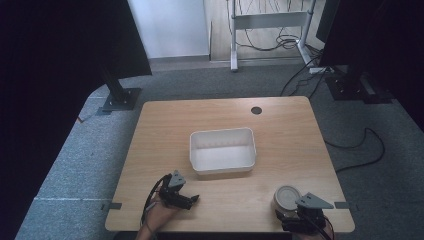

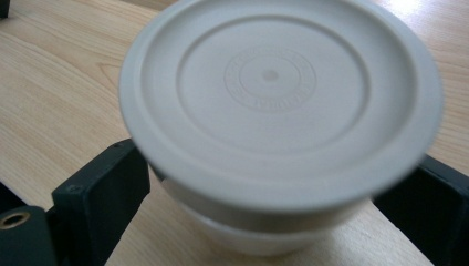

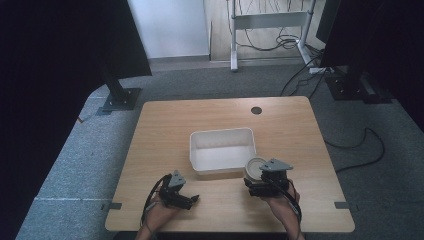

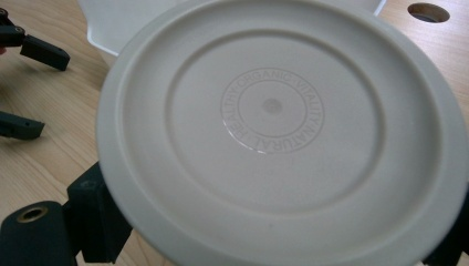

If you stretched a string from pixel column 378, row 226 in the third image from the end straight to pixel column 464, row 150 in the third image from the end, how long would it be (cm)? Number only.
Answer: 7.4
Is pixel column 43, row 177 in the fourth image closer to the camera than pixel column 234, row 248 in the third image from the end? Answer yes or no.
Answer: no
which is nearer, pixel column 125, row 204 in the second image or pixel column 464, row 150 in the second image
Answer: pixel column 125, row 204 in the second image
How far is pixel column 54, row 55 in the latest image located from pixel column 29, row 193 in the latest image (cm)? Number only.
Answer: 14.8
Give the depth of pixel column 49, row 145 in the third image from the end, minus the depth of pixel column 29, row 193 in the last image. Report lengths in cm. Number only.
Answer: -3.4
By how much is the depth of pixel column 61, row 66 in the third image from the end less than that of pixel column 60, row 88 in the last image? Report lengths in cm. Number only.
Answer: 6.0
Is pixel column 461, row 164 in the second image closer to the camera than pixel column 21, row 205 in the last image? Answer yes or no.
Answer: yes
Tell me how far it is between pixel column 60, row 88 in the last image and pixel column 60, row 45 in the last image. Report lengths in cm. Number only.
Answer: 8.4
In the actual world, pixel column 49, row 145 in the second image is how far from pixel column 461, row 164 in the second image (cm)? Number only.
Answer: 25.0
